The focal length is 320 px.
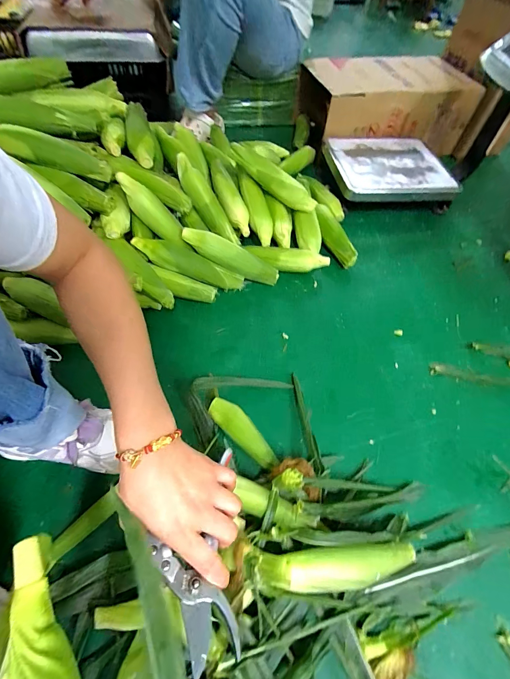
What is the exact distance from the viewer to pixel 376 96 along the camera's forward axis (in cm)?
91.3

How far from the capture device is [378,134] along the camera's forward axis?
1034 millimetres

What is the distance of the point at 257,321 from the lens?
0.689 metres

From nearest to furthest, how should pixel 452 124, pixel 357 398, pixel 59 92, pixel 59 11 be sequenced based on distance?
pixel 357 398, pixel 59 92, pixel 59 11, pixel 452 124

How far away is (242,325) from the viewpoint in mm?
680

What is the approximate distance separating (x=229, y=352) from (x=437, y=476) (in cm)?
43.0

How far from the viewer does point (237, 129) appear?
3.972ft

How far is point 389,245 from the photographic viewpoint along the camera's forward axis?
0.857 meters

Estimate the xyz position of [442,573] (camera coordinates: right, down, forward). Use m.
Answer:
(0.268, 0.335, 0.451)

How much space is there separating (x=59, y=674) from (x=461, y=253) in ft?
3.517

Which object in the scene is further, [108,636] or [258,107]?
[258,107]

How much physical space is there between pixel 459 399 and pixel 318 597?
442 millimetres

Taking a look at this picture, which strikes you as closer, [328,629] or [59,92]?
[328,629]

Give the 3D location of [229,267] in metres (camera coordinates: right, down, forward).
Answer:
(-0.058, -0.162, 0.708)

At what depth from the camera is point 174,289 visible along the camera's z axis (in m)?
0.685

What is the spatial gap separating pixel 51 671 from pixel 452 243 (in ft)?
3.582

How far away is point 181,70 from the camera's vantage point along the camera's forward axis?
3.128 ft

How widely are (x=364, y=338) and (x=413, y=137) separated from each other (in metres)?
0.827

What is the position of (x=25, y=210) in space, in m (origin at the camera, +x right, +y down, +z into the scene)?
(-0.172, -0.097, 0.237)

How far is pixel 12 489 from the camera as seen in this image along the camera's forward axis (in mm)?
488

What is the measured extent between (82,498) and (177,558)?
11.50 inches

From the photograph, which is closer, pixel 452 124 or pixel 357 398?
pixel 357 398

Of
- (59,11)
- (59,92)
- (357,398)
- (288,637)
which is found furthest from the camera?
(59,11)
